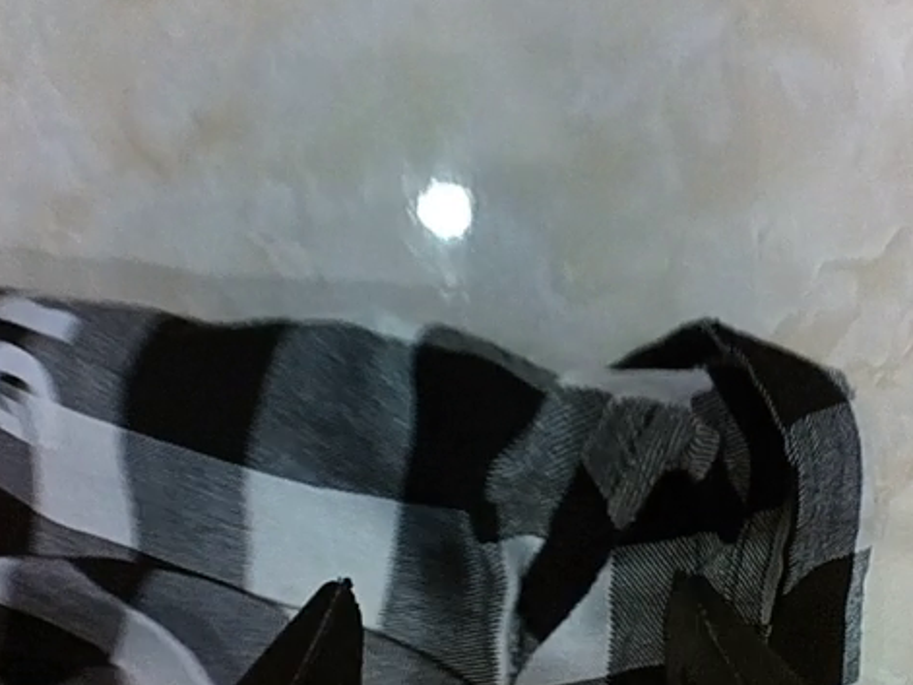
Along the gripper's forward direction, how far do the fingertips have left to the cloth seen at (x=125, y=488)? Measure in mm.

42 mm

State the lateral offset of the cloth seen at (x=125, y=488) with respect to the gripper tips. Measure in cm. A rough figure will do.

10 cm to the left

